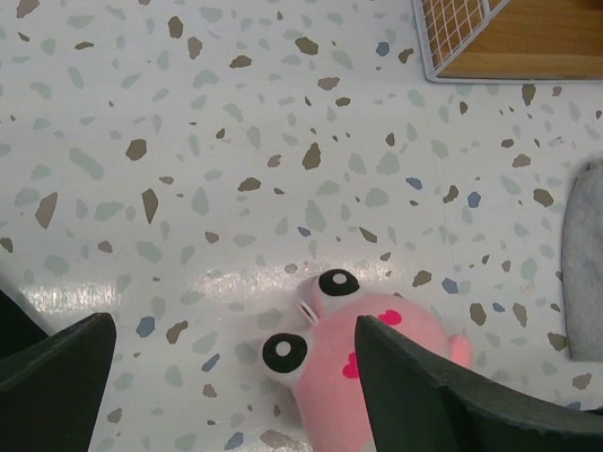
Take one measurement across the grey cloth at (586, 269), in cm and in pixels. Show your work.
Real span: about 16.7 cm
Edges: (586, 170), (586, 361)
Apparent span = 361 - 170 = 191 px
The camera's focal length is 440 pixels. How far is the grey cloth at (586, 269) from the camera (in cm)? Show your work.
Depth = focal length * real span / apparent span = 440 * 16.7 / 191 = 38.5 cm
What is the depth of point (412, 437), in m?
0.10
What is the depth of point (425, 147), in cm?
38.2
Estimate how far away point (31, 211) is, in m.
0.32
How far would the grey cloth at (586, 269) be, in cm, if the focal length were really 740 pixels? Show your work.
Depth = focal length * real span / apparent span = 740 * 16.7 / 191 = 64.7 cm
